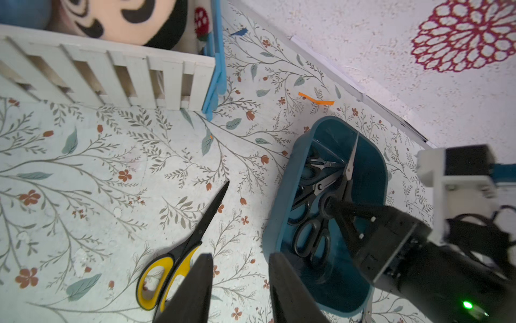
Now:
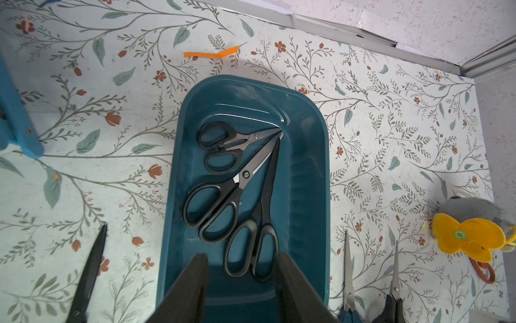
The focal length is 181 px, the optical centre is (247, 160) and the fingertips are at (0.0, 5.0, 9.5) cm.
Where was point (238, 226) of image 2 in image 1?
[307, 220]
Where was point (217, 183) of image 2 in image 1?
[302, 184]
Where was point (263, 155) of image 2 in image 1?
[332, 178]
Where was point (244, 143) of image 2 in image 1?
[322, 165]
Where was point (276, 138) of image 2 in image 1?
[341, 171]
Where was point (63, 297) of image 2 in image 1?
[191, 217]
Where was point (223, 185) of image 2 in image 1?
[305, 188]
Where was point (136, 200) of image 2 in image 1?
[249, 173]
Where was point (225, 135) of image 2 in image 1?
[312, 154]
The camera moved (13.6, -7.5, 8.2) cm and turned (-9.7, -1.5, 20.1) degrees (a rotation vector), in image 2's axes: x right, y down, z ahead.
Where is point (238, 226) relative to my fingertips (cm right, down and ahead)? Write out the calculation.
Same point in image 1: (307, 220)
Lens distortion: small
Without the rotation = (307, 220) rotated by (9.7, 1.5, -20.1) degrees = (322, 164)
Disparity in x = 322 − 238 = 84 px
Pixels from centre = 322 − 247 = 75 px
Depth = (focal length × move right − pixels from centre × move ahead) ÷ disparity = (181 × 13.6 − 75 × 8.2) ÷ 84 = (2461.6 − 615) ÷ 84 = 1846.6 ÷ 84 = 22.0 cm
Right of the camera ≈ -1.1 cm
Down from the camera ≈ 7.5 cm
Offset = (right, down, depth) − fingertips = (-1.1, 7.5, 22.0) − (0.0, 5.0, 9.5) = (-1.1, 2.5, 12.5) cm
If I closed now, would that point be between the fingertips? no
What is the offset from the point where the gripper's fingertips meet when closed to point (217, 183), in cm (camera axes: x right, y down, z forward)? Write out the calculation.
Same point in image 1: (302, 184)
Lens distortion: small
Without the rotation = (302, 184) rotated by (9.7, 1.5, -20.1) degrees = (307, 133)
Disparity in x = 307 − 217 = 90 px
Pixels from centre = 307 − 247 = 60 px
Depth = (focal length × move right − pixels from centre × move ahead) ÷ disparity = (181 × 13.6 − 60 × 8.2) ÷ 90 = (2461.6 − 492) ÷ 90 = 1969.6 ÷ 90 = 21.9 cm
Right of the camera = (x − centre x) × depth ÷ focal length = (217 − 247) × 21.9 ÷ 181 = -3.6 cm
Down from the camera = (y − centre y) × depth ÷ focal length = (183 − 160) × 21.9 ÷ 181 = 2.8 cm
Offset = (right, down, depth) − fingertips = (-3.6, 2.8, 21.9) − (0.0, 5.0, 9.5) = (-3.6, -2.2, 12.4) cm
If I closed now, would that point be between the fingertips? no
